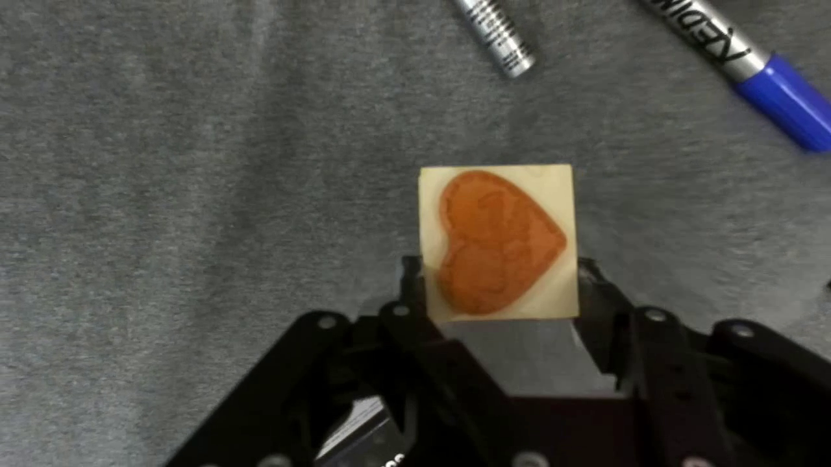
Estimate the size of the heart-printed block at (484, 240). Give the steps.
True size ≈ 4.1 cm
Opposite edges: (439, 286), (529, 196)
Apparent size = √((529 − 439)² + (286 − 196)²) = 127 px
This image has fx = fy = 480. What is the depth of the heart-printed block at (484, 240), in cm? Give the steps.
Depth = focal length × true size / apparent size = 480 × 4.1 / 127 = 15.5 cm
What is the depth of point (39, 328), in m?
0.237
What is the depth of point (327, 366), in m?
0.105
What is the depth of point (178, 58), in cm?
20.5
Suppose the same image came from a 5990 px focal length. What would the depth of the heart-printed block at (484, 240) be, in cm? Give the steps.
Depth = focal length × true size / apparent size = 5990 × 4.1 / 127 = 193.4 cm
